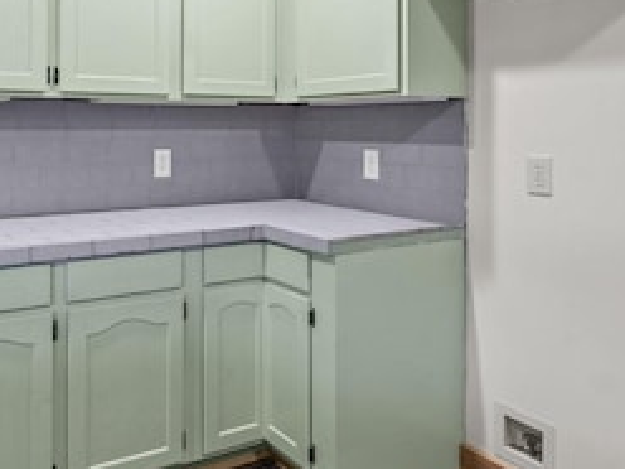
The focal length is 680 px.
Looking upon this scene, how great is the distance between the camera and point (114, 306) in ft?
6.88

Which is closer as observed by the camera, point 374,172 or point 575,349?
point 575,349

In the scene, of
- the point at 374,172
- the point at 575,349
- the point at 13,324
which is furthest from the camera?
the point at 374,172

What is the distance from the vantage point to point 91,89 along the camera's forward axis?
7.22 ft

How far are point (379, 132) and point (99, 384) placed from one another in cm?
140

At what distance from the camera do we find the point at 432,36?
7.53ft

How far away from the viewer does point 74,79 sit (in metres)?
2.16

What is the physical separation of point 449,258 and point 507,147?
42 cm

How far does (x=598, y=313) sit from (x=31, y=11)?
6.39ft

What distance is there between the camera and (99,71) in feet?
7.26

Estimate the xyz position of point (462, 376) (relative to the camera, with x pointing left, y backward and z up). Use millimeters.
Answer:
(-482, -2575, -467)

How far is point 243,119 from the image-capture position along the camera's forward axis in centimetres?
295

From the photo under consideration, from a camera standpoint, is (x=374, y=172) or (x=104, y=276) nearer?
(x=104, y=276)

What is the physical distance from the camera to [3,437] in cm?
195

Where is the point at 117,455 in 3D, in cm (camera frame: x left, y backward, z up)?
(63, -218, -68)

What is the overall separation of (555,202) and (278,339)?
98 cm

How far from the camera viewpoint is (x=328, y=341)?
222 centimetres

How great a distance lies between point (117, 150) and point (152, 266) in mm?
664

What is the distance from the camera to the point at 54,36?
210 cm

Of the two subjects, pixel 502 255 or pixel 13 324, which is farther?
pixel 502 255

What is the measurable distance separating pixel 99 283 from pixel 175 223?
427 millimetres

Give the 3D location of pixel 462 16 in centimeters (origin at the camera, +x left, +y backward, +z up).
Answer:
(-49, -238, 75)

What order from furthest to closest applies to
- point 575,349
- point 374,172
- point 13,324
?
1. point 374,172
2. point 575,349
3. point 13,324
